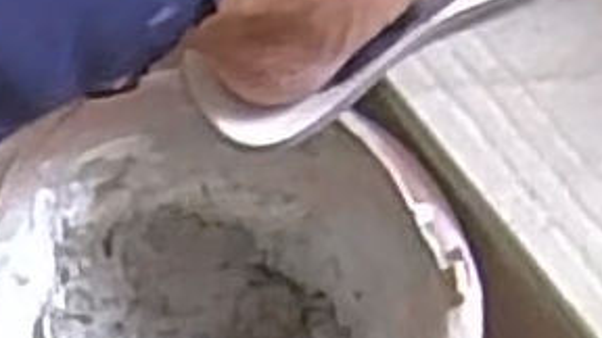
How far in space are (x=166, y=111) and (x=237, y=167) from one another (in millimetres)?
57

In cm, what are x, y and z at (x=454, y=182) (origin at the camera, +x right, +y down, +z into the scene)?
(7.6, 0.7, 73.7)

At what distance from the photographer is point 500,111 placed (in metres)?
0.746

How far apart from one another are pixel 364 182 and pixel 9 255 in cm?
19.3

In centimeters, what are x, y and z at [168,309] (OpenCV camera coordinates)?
(-7.8, 8.3, 86.7)

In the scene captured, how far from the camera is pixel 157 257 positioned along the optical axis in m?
0.855

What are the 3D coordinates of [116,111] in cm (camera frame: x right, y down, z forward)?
(-9.6, -3.0, 76.3)

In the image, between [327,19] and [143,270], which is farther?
[143,270]

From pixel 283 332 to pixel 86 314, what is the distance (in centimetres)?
11.7

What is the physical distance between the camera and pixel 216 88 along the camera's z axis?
2.431ft

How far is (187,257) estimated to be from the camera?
85.7 cm

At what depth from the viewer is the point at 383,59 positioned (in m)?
0.746

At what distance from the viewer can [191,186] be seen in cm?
81.5

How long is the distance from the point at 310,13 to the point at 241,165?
0.139 m

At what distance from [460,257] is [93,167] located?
20.2 cm

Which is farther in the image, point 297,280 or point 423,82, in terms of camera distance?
point 297,280

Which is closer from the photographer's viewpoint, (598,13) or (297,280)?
(598,13)

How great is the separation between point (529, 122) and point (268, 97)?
0.428ft

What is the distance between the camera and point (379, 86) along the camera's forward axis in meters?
0.752

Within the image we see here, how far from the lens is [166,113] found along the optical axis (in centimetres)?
77.5

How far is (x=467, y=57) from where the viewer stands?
0.759m
